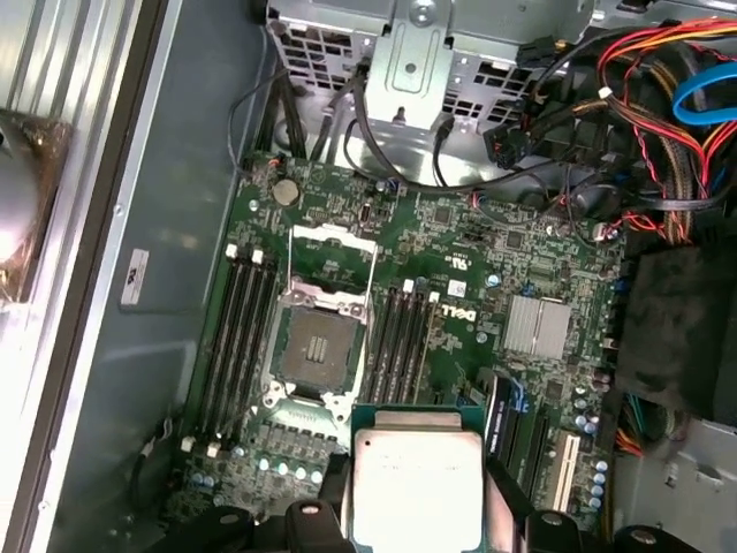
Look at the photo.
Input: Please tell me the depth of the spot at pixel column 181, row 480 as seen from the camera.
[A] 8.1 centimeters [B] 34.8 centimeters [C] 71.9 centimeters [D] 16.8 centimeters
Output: B
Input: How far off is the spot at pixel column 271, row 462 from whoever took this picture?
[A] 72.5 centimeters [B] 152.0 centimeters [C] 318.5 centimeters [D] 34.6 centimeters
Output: D
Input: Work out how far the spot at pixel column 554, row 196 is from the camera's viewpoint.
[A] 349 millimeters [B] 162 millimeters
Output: A
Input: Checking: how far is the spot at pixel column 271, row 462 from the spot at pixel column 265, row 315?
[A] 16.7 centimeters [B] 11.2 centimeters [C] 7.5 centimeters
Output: B
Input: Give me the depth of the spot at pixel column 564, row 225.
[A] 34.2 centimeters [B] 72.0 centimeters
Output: A
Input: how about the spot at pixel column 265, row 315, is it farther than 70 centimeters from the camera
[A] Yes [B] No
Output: B
